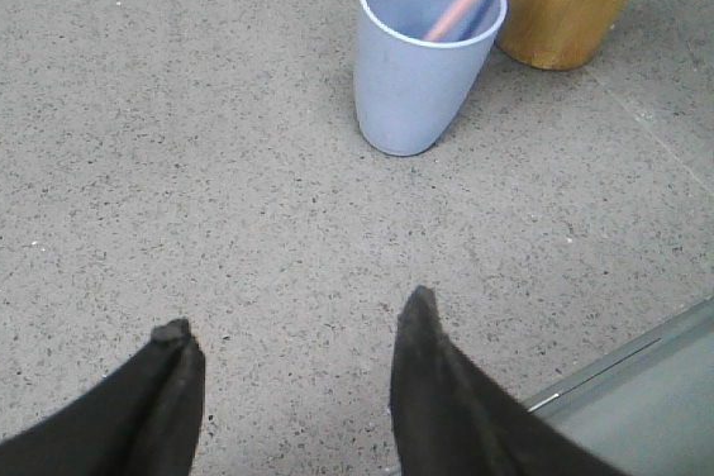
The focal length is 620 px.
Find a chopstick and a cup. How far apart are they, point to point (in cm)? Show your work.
Chopstick: at (467, 1), depth ≈ 34.4 cm
Cup: at (423, 63), depth ≈ 32.0 cm
Difference in the image plane ≈ 4.9 cm
Depth difference = 34.4 - 32.0 = 2.4 cm
Straight-line distance = sqrt(difference in the image plane^2 + depth difference^2) = sqrt(4.9^2 + 2.4^2) = 5.5 cm
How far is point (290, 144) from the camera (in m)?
0.407
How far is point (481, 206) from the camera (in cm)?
38.7
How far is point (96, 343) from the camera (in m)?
0.329
